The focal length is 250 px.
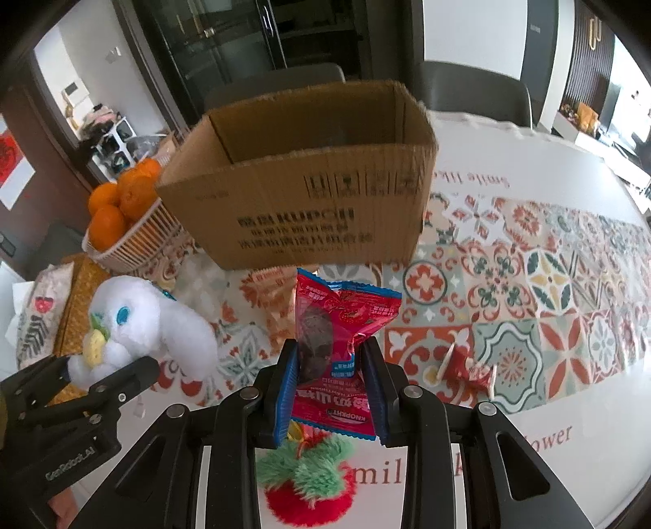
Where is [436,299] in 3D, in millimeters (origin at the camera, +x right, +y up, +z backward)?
(111, -20, -243)

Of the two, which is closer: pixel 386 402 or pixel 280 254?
pixel 386 402

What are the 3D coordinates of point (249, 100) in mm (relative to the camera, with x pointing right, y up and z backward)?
(-91, 206, -223)

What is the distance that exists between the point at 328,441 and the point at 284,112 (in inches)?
13.26

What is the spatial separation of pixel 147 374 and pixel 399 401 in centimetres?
13.7

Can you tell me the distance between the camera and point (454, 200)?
0.992ft

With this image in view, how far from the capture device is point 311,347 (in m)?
0.109

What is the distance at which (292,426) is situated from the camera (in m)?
0.191

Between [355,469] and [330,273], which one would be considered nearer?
[355,469]

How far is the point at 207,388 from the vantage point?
9.08 inches

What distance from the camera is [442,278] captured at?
253 mm

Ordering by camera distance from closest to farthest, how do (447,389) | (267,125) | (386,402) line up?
(386,402) < (447,389) < (267,125)

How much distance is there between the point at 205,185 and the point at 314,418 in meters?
0.176

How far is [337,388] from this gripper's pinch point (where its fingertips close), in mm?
27

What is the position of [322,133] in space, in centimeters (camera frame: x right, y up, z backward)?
(-0.8, 17.7, -26.5)

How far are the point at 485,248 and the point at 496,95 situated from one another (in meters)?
0.537

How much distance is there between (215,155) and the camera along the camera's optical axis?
261 mm

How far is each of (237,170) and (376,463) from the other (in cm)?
26.4

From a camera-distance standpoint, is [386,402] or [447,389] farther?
[447,389]

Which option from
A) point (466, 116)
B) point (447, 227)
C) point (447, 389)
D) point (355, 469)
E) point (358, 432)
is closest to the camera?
point (358, 432)

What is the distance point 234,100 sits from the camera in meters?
0.465

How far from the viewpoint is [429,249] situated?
27.2 centimetres

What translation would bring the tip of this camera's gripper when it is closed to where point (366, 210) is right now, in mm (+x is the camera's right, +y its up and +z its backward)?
(29, 92, -63)

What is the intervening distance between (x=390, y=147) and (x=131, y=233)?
34.3 centimetres

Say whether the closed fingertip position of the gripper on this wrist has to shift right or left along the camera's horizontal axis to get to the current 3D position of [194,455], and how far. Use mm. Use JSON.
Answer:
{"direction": "left", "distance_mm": 44}

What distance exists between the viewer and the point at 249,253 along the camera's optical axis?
257 mm

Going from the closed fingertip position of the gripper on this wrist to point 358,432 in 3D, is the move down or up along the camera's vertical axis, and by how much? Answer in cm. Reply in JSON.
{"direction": "down", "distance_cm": 3.5}
